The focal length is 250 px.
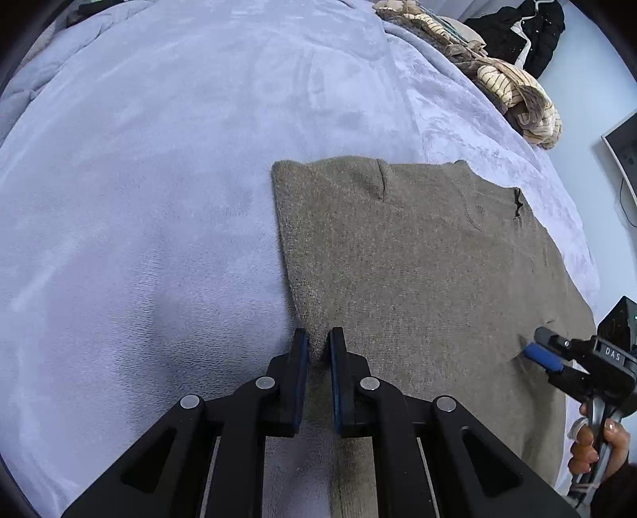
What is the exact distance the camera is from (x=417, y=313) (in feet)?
0.486

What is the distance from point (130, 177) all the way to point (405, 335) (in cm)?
20.7

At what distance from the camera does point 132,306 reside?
0.105m

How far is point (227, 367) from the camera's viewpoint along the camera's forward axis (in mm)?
114

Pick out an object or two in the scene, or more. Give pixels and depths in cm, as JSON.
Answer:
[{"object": "bed", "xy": [139, 199], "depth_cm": 12.0}]

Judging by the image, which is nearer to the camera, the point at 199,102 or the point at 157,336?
the point at 157,336

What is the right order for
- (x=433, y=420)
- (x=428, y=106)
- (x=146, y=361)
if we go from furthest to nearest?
(x=428, y=106)
(x=146, y=361)
(x=433, y=420)

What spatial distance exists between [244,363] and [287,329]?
0.030m

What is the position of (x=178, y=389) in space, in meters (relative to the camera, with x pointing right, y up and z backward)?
(-0.073, -0.062, -0.102)

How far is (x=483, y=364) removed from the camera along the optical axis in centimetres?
15.1

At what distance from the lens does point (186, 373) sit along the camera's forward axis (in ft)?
0.348

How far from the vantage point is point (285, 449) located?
0.357ft

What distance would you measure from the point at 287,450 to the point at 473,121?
51.1cm

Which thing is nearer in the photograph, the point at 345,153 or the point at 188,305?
the point at 188,305

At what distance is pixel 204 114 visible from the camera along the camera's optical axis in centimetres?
15.0

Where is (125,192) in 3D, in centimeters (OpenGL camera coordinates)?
(-12.5, 5.1, -11.7)

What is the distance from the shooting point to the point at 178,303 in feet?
0.378

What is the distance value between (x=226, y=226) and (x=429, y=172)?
0.185m
